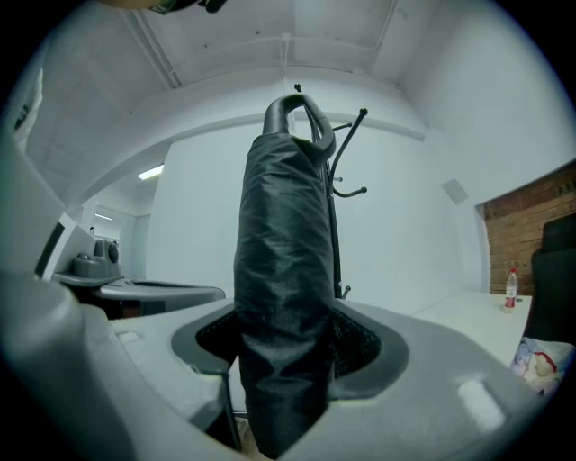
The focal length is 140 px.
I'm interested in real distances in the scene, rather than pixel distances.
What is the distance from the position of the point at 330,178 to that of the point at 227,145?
0.878 metres

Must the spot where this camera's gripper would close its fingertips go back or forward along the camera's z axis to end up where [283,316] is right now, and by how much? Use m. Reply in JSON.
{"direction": "back", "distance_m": 0.039}

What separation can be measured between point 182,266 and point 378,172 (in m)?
1.394

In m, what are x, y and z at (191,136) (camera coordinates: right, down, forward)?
(-0.857, -0.822, 0.901)

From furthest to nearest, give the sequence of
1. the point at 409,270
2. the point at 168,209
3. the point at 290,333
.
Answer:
1. the point at 168,209
2. the point at 409,270
3. the point at 290,333

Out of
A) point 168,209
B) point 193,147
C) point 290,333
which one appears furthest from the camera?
point 193,147

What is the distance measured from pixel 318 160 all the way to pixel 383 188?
3.011 feet

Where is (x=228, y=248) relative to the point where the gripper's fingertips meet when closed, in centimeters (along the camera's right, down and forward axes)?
(-32.2, 5.0, 59.0)

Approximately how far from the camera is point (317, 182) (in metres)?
0.097

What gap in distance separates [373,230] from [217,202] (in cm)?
93.5

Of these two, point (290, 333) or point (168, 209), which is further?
point (168, 209)

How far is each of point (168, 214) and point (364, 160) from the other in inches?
54.70

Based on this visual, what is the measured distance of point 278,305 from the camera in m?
0.068

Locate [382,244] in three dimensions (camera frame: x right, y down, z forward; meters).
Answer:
(0.532, 0.083, 0.686)

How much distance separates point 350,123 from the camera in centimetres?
47.3

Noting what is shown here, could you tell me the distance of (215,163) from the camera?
0.819 metres

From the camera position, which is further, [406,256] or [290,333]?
[406,256]

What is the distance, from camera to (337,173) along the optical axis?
78.5 cm

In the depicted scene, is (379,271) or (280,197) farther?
(379,271)

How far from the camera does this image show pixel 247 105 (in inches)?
34.80

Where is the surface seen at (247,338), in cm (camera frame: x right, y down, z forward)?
(-2.6, 6.8, 7.0)

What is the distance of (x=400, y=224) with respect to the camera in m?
0.710

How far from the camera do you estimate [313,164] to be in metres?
0.099

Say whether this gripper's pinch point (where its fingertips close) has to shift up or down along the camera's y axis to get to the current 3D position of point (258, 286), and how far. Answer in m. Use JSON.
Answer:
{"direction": "up", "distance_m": 0.021}

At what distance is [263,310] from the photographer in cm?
6.9

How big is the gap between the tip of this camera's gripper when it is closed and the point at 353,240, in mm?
686
